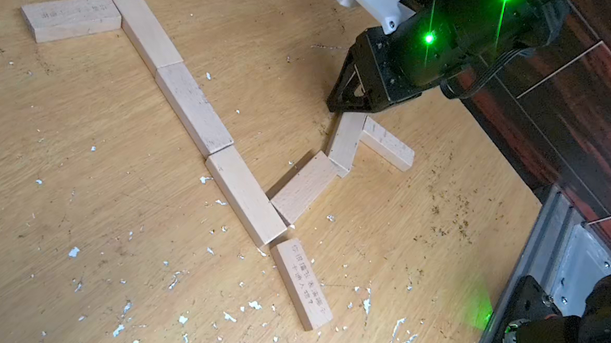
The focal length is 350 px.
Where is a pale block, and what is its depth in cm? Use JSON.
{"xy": [237, 182], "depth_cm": 31.7}
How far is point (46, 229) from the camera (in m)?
0.252
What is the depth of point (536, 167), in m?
0.566
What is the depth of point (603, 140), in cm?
49.5
